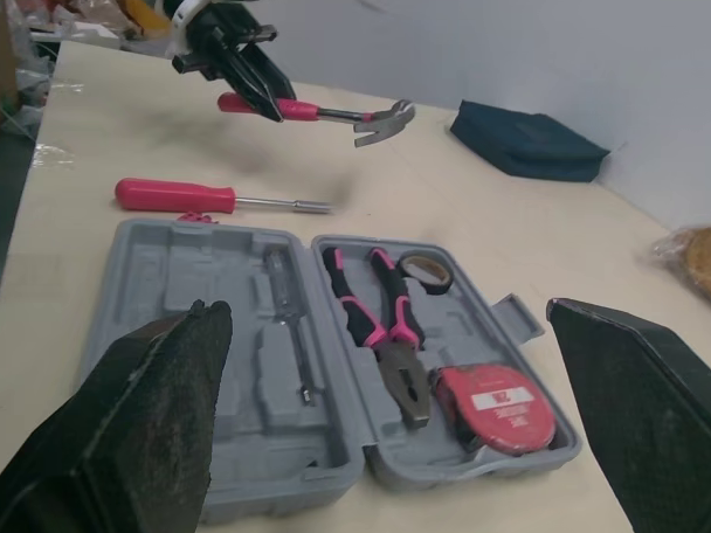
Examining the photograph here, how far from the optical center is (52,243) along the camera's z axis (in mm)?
306

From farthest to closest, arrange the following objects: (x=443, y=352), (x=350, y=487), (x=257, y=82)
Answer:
1. (x=257, y=82)
2. (x=443, y=352)
3. (x=350, y=487)

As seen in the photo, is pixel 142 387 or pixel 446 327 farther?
pixel 446 327

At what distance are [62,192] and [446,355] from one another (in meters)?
0.308

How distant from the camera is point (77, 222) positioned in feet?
1.085

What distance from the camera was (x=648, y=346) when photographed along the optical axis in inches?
2.70

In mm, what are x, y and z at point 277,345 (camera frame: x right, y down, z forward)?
(-44, 44, 263)

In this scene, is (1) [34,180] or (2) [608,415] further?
(1) [34,180]

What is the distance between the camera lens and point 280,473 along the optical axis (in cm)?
20.9

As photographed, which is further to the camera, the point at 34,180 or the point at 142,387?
the point at 34,180

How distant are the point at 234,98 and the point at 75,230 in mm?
188

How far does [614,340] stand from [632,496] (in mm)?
24

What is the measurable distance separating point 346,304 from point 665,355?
249 mm

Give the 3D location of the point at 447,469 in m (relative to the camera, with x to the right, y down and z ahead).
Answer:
(0.045, 0.100, 0.229)

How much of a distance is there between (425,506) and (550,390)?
11.4 cm

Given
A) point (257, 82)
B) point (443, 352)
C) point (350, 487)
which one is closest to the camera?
point (350, 487)

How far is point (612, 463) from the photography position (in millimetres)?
76

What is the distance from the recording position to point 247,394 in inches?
9.29

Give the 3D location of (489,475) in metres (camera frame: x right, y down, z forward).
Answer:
(0.071, 0.110, 0.245)

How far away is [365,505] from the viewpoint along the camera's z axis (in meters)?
0.216

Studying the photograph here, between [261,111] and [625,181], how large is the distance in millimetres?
614

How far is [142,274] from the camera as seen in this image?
0.939 ft

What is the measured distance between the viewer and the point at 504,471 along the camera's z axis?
0.242 meters
